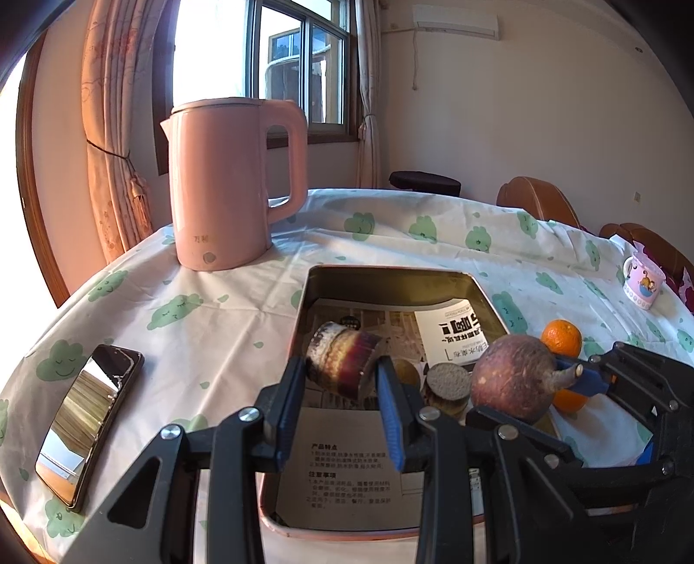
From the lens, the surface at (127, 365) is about 16.5 centimetres away.
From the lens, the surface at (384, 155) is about 225.0 centimetres away.
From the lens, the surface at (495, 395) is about 9.4 centimetres away.
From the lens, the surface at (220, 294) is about 26.7 centimetres away.
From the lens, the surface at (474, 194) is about 211.8 centimetres away.
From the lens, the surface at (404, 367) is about 15.5 centimetres away.
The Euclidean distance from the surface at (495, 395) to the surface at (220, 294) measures 26.5 centimetres.
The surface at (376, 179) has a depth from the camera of 221.2 centimetres.
